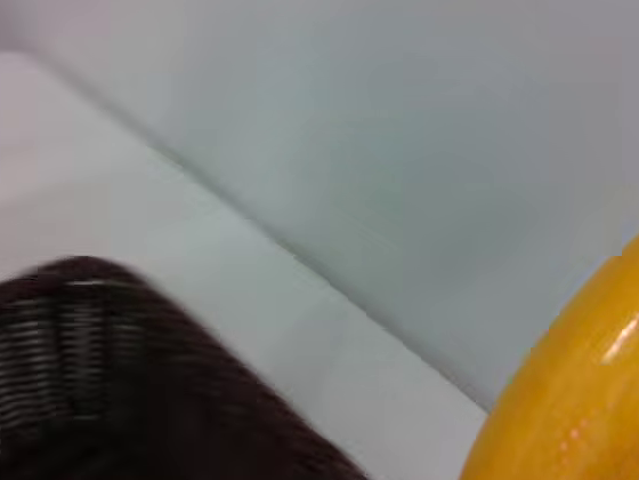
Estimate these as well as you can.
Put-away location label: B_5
**what's the real distance the spot at pixel column 153, row 402 to the spot at pixel column 134, row 104
[inches] A rough figure will do. Leave out the unit.**
13

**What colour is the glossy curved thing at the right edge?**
Yellow-orange.

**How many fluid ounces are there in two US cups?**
Two US cups hold 16 US fluid ounces.

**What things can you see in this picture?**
A dark, woven-looking object, a shiny yellow-orange rounded object, and pale flat surfaces behind them.

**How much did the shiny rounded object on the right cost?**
Can't tell from the photo.

**Report the depth value at the point @ column 421, row 101. [inches] A rough figure will do. Leave out the unit.**
18

**So which is further, the spot at pixel column 490, row 65 or the spot at pixel column 134, row 104?**
spot at pixel column 134, row 104

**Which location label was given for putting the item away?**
B_5

